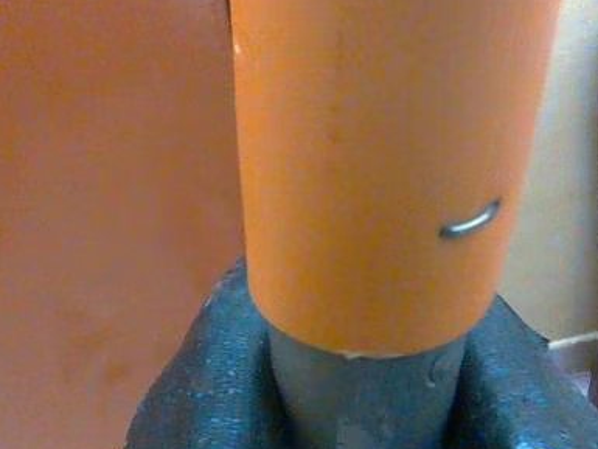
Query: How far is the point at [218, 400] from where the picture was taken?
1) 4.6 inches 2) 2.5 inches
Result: 2
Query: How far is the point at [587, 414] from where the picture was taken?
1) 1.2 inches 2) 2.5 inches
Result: 2
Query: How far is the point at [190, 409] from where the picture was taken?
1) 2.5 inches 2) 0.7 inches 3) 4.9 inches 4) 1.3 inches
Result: 1
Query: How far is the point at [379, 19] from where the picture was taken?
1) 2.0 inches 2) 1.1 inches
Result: 1
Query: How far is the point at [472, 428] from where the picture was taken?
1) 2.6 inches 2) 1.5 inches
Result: 1
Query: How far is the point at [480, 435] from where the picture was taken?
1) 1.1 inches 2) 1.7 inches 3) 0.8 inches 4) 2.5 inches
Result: 4
